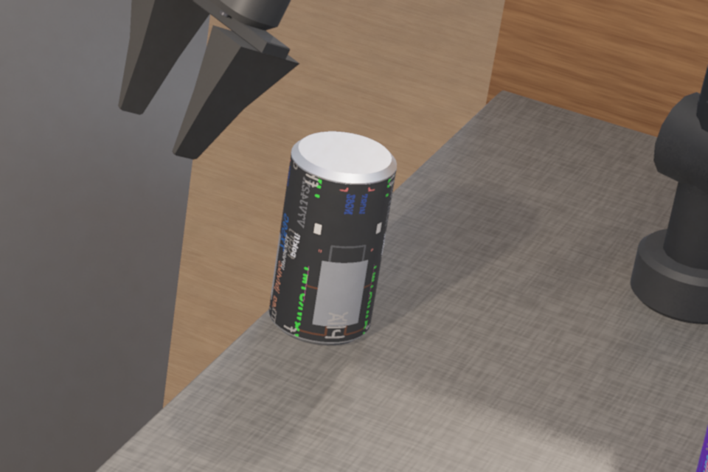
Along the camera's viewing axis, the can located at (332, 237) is 1.40m out.
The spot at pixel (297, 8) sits 4.17m from the camera.
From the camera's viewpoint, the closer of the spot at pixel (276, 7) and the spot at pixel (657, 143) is the spot at pixel (276, 7).
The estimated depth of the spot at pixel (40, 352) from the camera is 1.83m.
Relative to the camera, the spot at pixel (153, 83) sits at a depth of 1.10m.
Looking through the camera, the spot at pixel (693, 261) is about 1.52m away.
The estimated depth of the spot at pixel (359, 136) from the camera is 1.43m.
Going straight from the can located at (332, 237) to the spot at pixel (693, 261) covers 0.27m.
